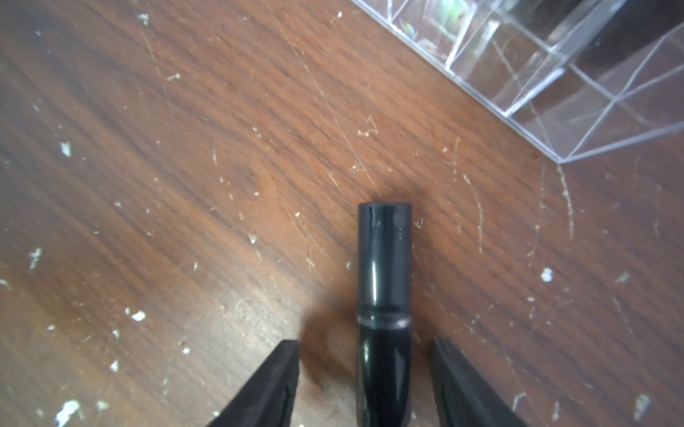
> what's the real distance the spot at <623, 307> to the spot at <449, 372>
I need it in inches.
3.4 in
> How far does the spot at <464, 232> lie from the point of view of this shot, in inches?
That's 4.0 in.
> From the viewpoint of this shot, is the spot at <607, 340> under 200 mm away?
Yes.
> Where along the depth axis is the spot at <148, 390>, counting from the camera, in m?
It's 0.116 m away.
